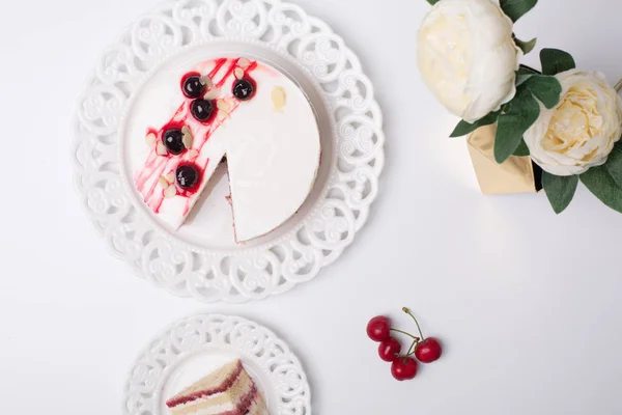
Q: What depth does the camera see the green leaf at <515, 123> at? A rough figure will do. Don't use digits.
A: thirty-two inches
